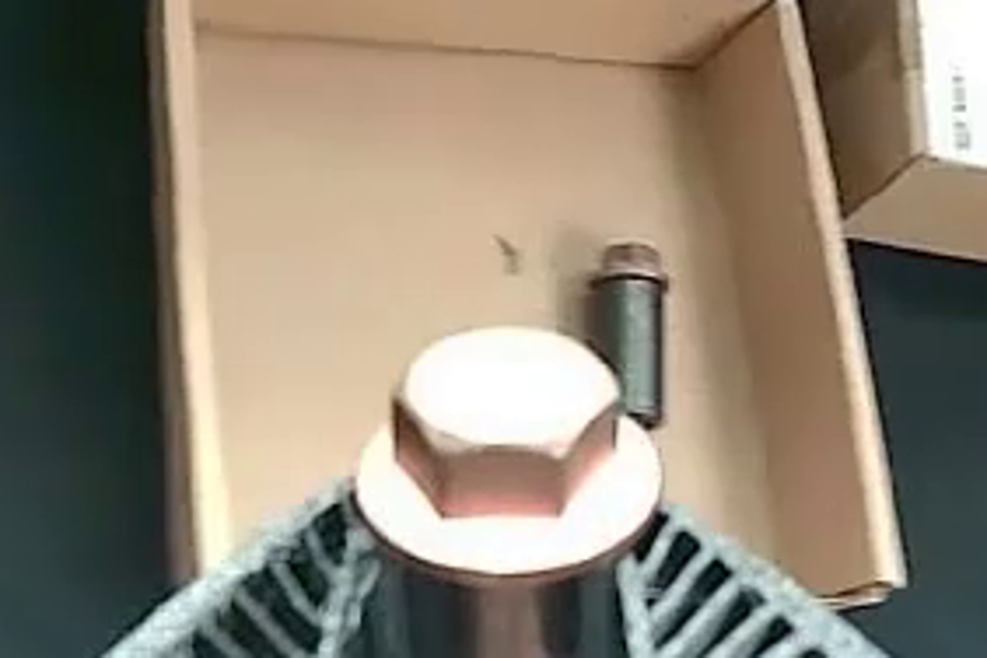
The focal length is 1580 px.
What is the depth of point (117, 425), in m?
0.399
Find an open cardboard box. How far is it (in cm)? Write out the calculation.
Location: (302, 218)
Edge pixels: (157, 245), (850, 267)
Size in pixels = sqrt((850 - 157)**2 + (267 - 245)**2) = 693 px
Actual size ~ 19.3 cm
Distance = focal length * actual size / size in pixels = 1580 * 19.3 / 693 = 44.0 cm
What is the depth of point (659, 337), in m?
0.460
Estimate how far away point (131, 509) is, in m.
0.393
